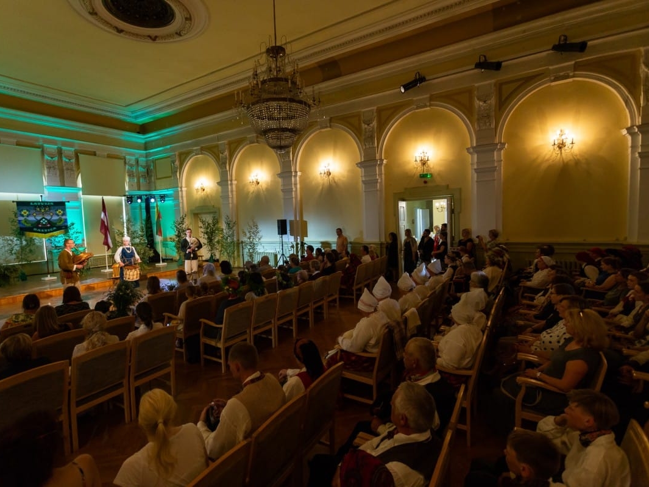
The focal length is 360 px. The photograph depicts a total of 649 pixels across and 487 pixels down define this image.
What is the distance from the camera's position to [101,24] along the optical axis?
6839 mm

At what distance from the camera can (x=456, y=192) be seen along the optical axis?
26.2 feet

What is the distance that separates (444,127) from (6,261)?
1208cm

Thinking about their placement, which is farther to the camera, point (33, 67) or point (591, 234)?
point (33, 67)

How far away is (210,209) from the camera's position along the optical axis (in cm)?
1227

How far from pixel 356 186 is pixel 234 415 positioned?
8.05 meters

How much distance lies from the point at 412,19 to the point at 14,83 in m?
10.5

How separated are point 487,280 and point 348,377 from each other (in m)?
2.03

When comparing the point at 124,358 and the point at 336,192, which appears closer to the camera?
the point at 124,358

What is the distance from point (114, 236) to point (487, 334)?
12715 mm

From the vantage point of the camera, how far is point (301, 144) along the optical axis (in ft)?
32.6

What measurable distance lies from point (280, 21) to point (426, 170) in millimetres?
4396

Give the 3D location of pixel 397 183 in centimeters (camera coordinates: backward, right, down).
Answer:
(-875, 174, -144)

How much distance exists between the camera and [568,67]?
6554 millimetres

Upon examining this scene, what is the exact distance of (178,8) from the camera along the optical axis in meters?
6.40

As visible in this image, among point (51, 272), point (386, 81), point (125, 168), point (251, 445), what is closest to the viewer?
point (251, 445)

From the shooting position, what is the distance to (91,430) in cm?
292

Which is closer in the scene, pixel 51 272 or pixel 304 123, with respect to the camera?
pixel 304 123

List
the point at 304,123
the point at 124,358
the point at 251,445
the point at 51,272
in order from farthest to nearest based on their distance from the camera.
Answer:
the point at 51,272
the point at 304,123
the point at 124,358
the point at 251,445

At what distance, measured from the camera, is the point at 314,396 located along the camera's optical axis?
203 centimetres

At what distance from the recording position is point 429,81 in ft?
25.6

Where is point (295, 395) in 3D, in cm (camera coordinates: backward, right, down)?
(-219, -18, 93)

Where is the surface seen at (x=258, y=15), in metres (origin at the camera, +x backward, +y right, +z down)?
(-6.74, -1.26, -4.31)
